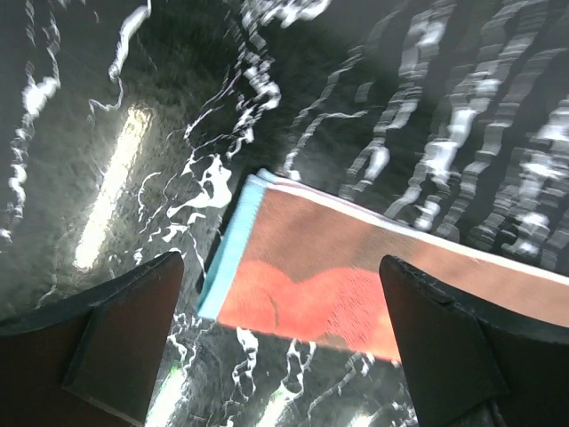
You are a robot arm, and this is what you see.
<question>Is the arm lined up on the towel near <293, 273>, give or take 5 cm?</question>
<answer>No.</answer>
<question>If the gripper moves 10 cm in the direction it points, is it still short of the towel near <293, 273>, or not?</question>
<answer>No.</answer>
